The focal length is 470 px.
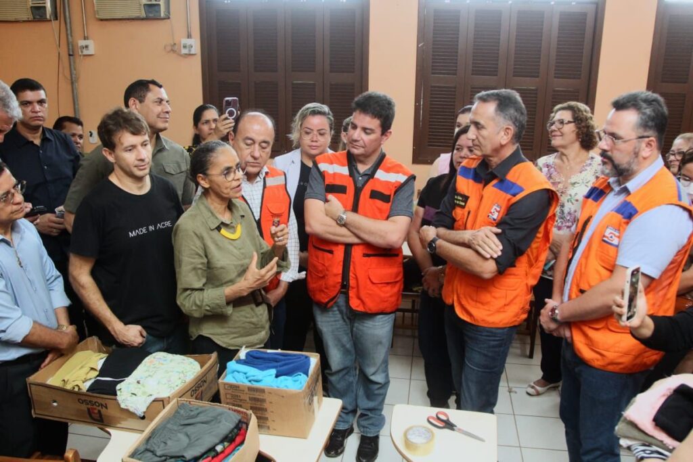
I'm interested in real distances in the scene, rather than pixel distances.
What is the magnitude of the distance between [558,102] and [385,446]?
3977 millimetres

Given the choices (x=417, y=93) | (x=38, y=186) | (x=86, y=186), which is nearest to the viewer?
(x=86, y=186)

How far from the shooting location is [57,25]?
16.8ft

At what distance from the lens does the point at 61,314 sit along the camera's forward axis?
194 cm

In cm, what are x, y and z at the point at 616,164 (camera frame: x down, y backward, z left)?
(-24, -168, -97)

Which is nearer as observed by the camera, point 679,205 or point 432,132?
point 679,205

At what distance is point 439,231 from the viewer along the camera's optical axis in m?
2.06

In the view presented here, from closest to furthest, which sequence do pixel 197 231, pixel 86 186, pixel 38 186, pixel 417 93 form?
pixel 197 231, pixel 86 186, pixel 38 186, pixel 417 93

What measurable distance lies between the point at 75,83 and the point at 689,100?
6.52 meters

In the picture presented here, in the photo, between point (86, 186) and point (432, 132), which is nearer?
point (86, 186)

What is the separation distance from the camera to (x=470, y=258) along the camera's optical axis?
1822mm

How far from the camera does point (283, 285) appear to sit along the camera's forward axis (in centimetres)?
238

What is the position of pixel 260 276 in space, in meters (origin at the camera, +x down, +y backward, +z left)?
(0.18, -1.84, 0.34)

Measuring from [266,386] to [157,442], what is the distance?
1.15 ft

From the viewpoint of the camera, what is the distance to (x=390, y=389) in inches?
120

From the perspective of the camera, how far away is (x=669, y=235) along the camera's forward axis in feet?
4.98

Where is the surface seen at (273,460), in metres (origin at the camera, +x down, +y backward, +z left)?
(0.71, -1.45, 0.22)

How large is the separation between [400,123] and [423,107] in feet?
1.00

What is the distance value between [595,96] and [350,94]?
8.20 feet

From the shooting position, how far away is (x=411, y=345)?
12.1 ft

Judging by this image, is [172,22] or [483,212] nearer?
[483,212]

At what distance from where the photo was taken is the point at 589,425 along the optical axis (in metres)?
1.73

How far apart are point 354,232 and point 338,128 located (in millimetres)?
3351
